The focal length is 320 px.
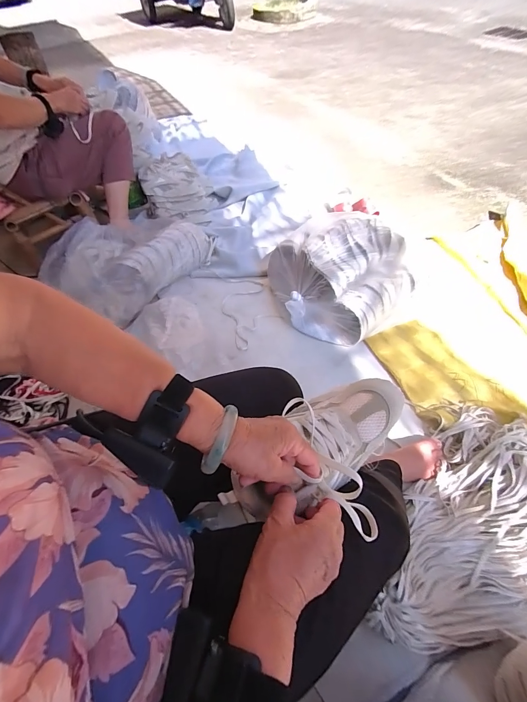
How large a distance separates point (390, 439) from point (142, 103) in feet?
6.459

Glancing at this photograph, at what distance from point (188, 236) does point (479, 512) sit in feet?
3.665

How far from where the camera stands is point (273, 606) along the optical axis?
0.794 ft

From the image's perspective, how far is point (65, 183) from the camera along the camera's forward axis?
3.591ft

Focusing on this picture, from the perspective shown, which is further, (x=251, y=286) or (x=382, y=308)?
(x=251, y=286)

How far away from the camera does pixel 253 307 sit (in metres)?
1.063

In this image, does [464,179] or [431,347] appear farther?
[464,179]

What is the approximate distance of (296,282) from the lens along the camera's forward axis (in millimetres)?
982

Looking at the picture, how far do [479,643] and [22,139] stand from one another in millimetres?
1678

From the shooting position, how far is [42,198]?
103.5 cm

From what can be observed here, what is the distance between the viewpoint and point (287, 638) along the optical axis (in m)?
0.234

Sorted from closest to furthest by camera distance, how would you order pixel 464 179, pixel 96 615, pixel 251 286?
pixel 96 615 < pixel 251 286 < pixel 464 179

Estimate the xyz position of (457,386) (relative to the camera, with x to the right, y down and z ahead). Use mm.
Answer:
(533, 97, 881)

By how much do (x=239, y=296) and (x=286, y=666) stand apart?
3.218 feet

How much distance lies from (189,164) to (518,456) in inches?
57.14

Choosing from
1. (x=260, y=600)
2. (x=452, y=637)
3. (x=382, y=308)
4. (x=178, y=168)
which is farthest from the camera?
(x=178, y=168)

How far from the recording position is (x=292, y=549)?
0.268 m

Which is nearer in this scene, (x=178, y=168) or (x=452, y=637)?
(x=452, y=637)

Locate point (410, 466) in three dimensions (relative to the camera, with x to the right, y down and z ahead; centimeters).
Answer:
(32.1, 25.3, 70.2)

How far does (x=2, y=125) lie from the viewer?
0.868 metres

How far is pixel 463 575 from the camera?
23.34 inches

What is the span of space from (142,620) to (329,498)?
18.9cm

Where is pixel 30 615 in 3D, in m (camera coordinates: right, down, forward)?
(-0.117, 0.133, 0.161)
